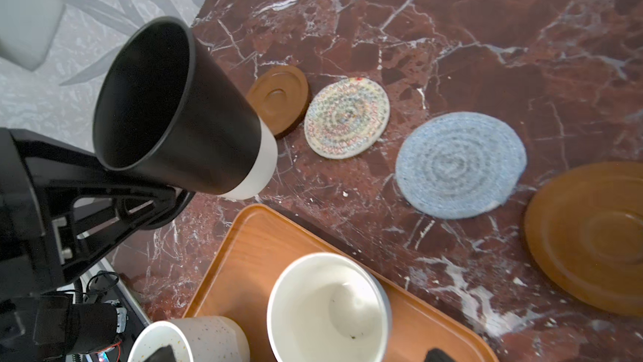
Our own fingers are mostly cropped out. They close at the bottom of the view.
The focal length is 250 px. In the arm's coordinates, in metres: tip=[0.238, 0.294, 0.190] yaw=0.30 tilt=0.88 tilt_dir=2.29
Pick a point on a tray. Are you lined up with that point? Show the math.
Tray: pixel (266, 241)
Spot straight below the gripper: (371, 324)
Error right in the picture ≈ -0.122 m
Error up in the picture ≈ 0.089 m
Picture right, in the arm's axes = (cos(yaw), sin(yaw)) = (cos(0.30), sin(0.30)) = (0.955, 0.296)
Picture up, in the arm's axes = (-sin(yaw), cos(yaw)) = (-0.296, 0.955)
Move = error right · picture right + error up · picture up = -0.122 · (0.955, 0.296) + 0.089 · (-0.296, 0.955) = (-0.143, 0.049) m
Target = tip + move = (0.238, 0.294) + (-0.143, 0.049) = (0.095, 0.343) m
Length of the move = √((-0.143)² + 0.049²) = 0.151 m
Lined up (within 0.02 m)? 0.151 ≥ 0.02, so no
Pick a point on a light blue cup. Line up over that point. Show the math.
Light blue cup: pixel (328, 306)
Spot straight below the gripper: (371, 324)
Error right in the picture ≈ -0.042 m
Error up in the picture ≈ 0.015 m
Picture right, in the arm's axes = (cos(yaw), sin(yaw)) = (cos(0.30), sin(0.30)) = (0.955, 0.296)
Picture up, in the arm's axes = (-sin(yaw), cos(yaw)) = (-0.296, 0.955)
Move = error right · picture right + error up · picture up = -0.042 · (0.955, 0.296) + 0.015 · (-0.296, 0.955) = (-0.045, 0.002) m
Target = tip + move = (0.238, 0.294) + (-0.045, 0.002) = (0.193, 0.296) m
Length of the move = √((-0.045)² + 0.002²) = 0.045 m
Lined up before moving (within 0.02 m)? 0.045 ≥ 0.02, so no
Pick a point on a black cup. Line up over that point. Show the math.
Black cup: pixel (179, 131)
Spot straight below the gripper: (371, 324)
Error right in the picture ≈ -0.053 m
Error up in the picture ≈ 0.097 m
Picture right, in the arm's axes = (cos(yaw), sin(yaw)) = (cos(0.30), sin(0.30)) = (0.955, 0.296)
Picture up, in the arm's axes = (-sin(yaw), cos(yaw)) = (-0.296, 0.955)
Move = error right · picture right + error up · picture up = -0.053 · (0.955, 0.296) + 0.097 · (-0.296, 0.955) = (-0.079, 0.077) m
Target = tip + move = (0.238, 0.294) + (-0.079, 0.077) = (0.159, 0.371) m
Length of the move = √((-0.079)² + 0.077²) = 0.110 m
Lined up before moving (within 0.02 m)? 0.110 ≥ 0.02, so no
